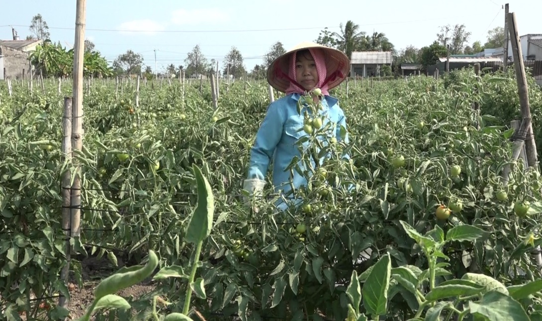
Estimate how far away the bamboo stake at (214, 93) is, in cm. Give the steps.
Edge pixels: (212, 74), (216, 108)
Real size ≈ 33.9 cm
Size in the image = √((216 − 212)² + (108 − 74)²) = 34 px
Focal length ≈ 530 px
Depth = focal length × real size ÷ size in the image = 530 × 33.9 ÷ 34 = 528.4 cm
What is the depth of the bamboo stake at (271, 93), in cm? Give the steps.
Edge pixels: (269, 85), (272, 102)
Real size ≈ 17.8 cm
Size in the image = √((272 − 269)² + (102 − 85)²) = 17 px
Depth = focal length × real size ÷ size in the image = 530 × 17.8 ÷ 17 = 554.9 cm
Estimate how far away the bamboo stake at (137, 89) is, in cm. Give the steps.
Edge pixels: (138, 76), (136, 107)
Real size ≈ 33.4 cm
Size in the image = √((138 − 136)² + (107 − 76)²) = 31 px
Depth = focal length × real size ÷ size in the image = 530 × 33.4 ÷ 31 = 571.0 cm
